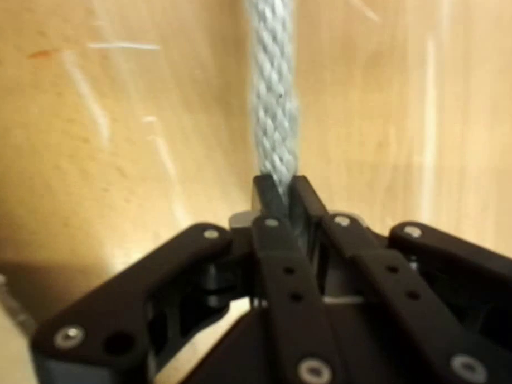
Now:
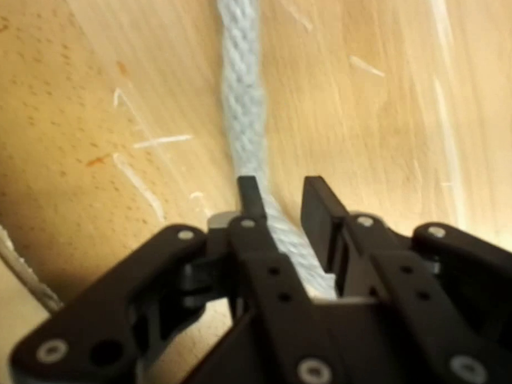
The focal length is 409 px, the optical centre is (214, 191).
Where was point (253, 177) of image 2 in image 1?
moved
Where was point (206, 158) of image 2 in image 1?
[171, 77]
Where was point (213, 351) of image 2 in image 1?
on the gripper
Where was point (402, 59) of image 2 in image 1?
[399, 6]
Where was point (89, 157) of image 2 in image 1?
[33, 47]
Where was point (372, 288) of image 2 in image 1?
on the gripper
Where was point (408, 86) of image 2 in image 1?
[400, 39]
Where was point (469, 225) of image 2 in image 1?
[433, 206]
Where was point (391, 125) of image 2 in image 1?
[375, 79]
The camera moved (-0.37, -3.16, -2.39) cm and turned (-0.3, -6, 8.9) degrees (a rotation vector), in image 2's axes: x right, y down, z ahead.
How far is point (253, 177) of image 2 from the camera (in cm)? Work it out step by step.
In image 1: it moved, so can't triangulate
Estimated depth ≈ 16.7 cm
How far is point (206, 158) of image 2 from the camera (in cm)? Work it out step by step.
In image 1: (171, 77)
Lens distortion: small
With the camera's turn undone = (171, 77) rotated by (0.3, 6, -8.9) degrees = (197, 80)
Disparity in y = 80 − 158 = -78 px
Pixels from centre = 80 − 191 = -111 px
Depth = (focal length × move down − pixels from centre × move ahead) ÷ disparity = (409 × (-3.16) − (-111) × (-2.39)) ÷ (-78) = (-1292.44 − 265.29) ÷ (-78) = -1557.73 ÷ (-78) = 20.0 cm
